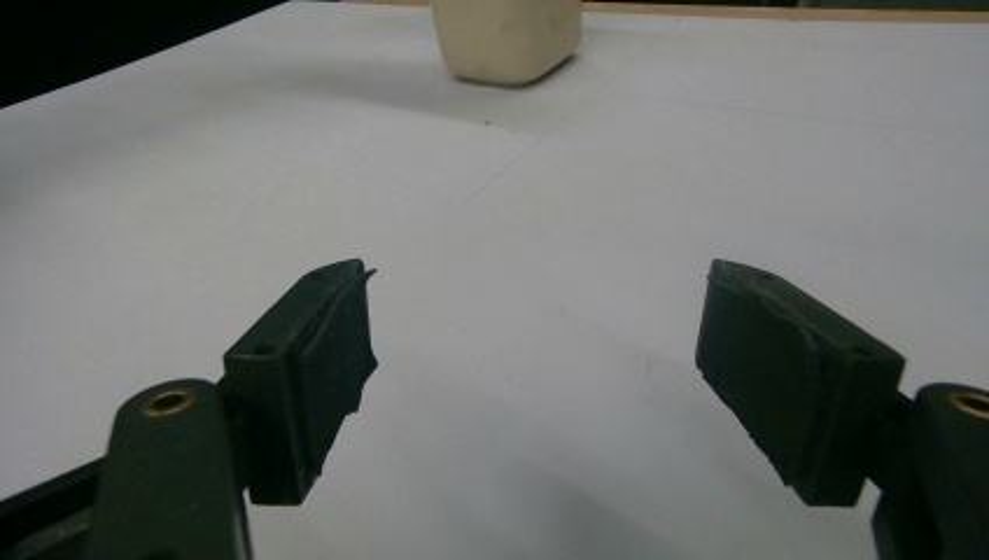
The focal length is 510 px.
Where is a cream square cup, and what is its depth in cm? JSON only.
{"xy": [507, 38], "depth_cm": 30.6}
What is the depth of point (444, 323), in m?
0.183
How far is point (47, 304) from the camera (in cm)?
22.6
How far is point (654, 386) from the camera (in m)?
0.152
